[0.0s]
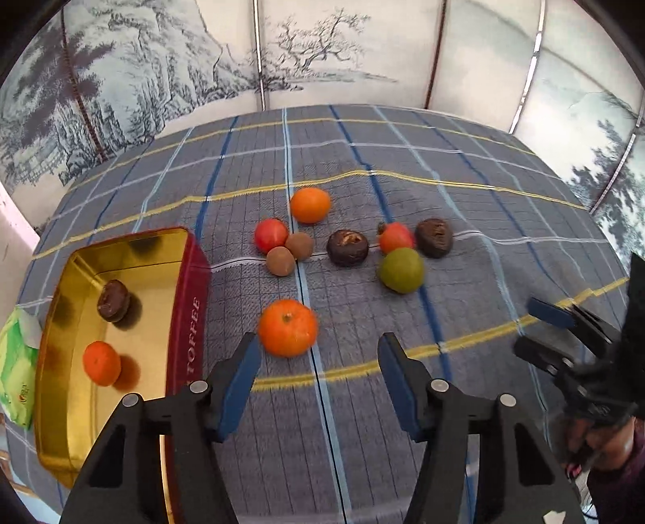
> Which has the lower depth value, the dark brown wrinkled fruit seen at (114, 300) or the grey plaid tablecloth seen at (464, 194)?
dark brown wrinkled fruit
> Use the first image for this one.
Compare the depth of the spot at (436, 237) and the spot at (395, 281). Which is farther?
spot at (436, 237)
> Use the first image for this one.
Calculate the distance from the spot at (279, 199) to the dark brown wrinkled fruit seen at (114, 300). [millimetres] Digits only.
210
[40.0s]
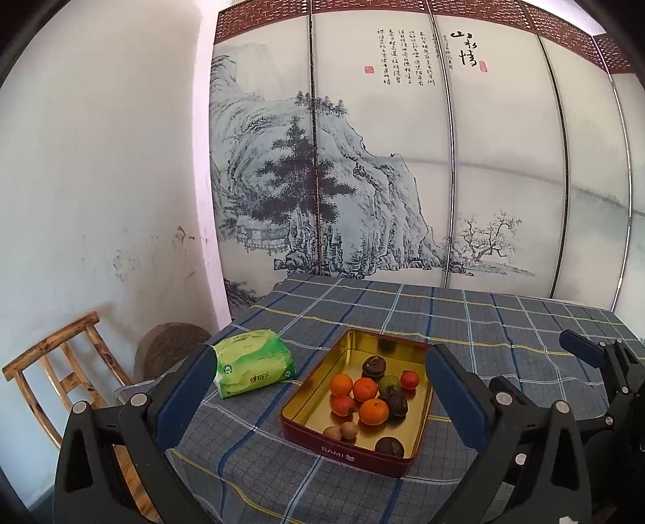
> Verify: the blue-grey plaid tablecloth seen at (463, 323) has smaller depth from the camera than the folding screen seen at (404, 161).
yes
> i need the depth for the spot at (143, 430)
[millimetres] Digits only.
46
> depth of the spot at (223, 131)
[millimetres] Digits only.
882
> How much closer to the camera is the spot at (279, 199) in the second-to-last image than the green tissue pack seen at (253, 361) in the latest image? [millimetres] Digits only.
92
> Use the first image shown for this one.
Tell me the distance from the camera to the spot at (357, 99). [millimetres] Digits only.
571
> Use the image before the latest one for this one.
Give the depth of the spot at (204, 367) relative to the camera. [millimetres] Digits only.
169
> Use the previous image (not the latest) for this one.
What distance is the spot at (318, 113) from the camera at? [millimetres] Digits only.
439
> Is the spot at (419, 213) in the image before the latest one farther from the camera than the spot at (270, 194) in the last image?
no
